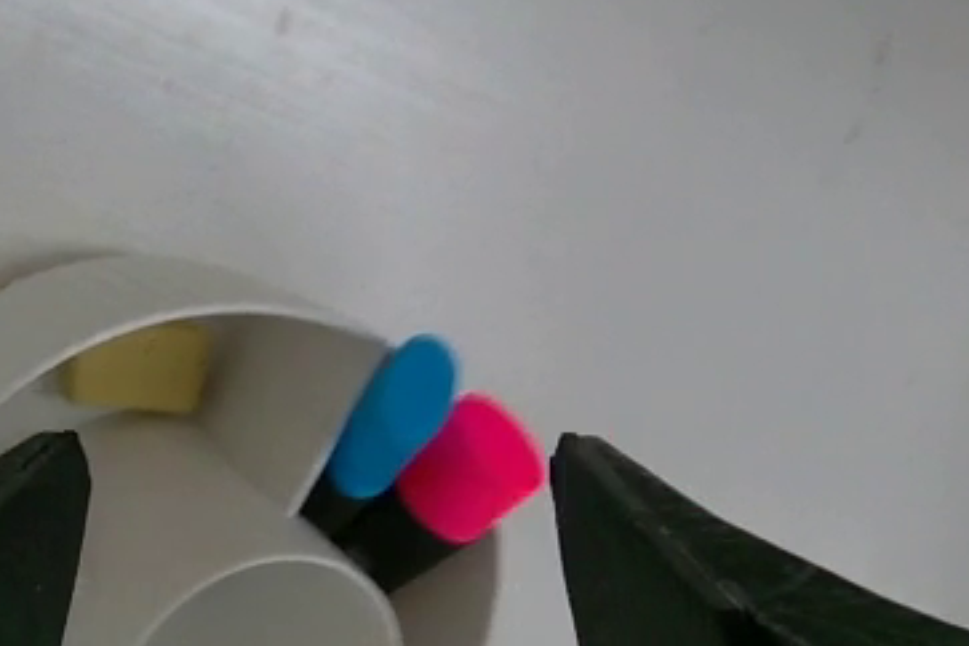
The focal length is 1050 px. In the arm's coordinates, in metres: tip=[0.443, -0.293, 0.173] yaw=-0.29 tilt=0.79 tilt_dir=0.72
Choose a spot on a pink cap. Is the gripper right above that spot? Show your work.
Pink cap: pixel (479, 471)
Going straight down, the gripper lands at: (68, 279)
Error right in the picture ≈ 0.060 m
Error up in the picture ≈ -0.030 m
Picture right, in the arm's axes = (cos(yaw), sin(yaw)) = (cos(-0.29), sin(-0.29)) = (0.958, -0.286)
Picture up, in the arm's axes = (-sin(yaw), cos(yaw)) = (0.286, 0.958)
Move = error right × picture right + error up × picture up = 0.060 × (0.958, -0.286) + (-0.030) × (0.286, 0.958) = (0.049, -0.046) m
New position = tip + move = (0.443, -0.293) + (0.049, -0.046) = (0.492, -0.339) m
Distance to move = √(0.049² + (-0.046)²) = 0.067 m
Lined up (within 0.02 m)? 0.067 ≥ 0.02, so no
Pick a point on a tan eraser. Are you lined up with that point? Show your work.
Tan eraser: pixel (153, 367)
Going straight down, the gripper lands at: (68, 279)
Error right in the picture ≈ 0.011 m
Error up in the picture ≈ -0.016 m
Picture right, in the arm's axes = (cos(yaw), sin(yaw)) = (cos(-0.29), sin(-0.29)) = (0.958, -0.286)
Picture up, in the arm's axes = (-sin(yaw), cos(yaw)) = (0.286, 0.958)
Move = error right × picture right + error up × picture up = 0.011 × (0.958, -0.286) + (-0.016) × (0.286, 0.958) = (0.006, -0.018) m
New position = tip + move = (0.443, -0.293) + (0.006, -0.018) = (0.449, -0.311) m
Distance to move = √(0.006² + (-0.018)²) = 0.019 m
Lined up (within 0.02 m)? 0.019 < 0.02, so yes
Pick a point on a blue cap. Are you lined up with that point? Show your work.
Blue cap: pixel (401, 407)
Going straight down, the gripper lands at: (68, 279)
Error right in the picture ≈ 0.041 m
Error up in the picture ≈ -0.013 m
Picture right, in the arm's axes = (cos(yaw), sin(yaw)) = (cos(-0.29), sin(-0.29)) = (0.958, -0.286)
Picture up, in the arm's axes = (-sin(yaw), cos(yaw)) = (0.286, 0.958)
Move = error right × picture right + error up × picture up = 0.041 × (0.958, -0.286) + (-0.013) × (0.286, 0.958) = (0.036, -0.024) m
New position = tip + move = (0.443, -0.293) + (0.036, -0.024) = (0.479, -0.317) m
Distance to move = √(0.036² + (-0.024)²) = 0.043 m
Lined up (within 0.02 m)? 0.043 ≥ 0.02, so no
